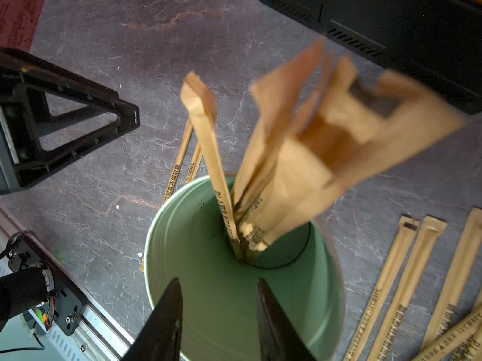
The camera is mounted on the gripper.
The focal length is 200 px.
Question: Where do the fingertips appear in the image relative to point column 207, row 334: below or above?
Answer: In the image, the fingertips are above point column 207, row 334.

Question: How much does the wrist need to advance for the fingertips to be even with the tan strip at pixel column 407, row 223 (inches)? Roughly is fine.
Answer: Looks like 4in.

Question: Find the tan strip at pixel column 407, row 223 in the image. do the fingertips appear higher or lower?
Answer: The fingertips are lower in the image.

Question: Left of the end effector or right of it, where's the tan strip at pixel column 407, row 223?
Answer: Right, as far as I can tell.

